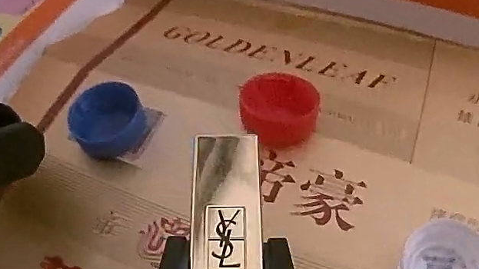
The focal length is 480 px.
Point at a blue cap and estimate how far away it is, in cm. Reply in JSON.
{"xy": [107, 120], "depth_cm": 18.8}
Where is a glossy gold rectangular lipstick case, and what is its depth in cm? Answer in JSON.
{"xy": [226, 244], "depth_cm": 11.4}
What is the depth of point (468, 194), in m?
0.158
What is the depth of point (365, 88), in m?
0.200
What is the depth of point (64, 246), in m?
0.163
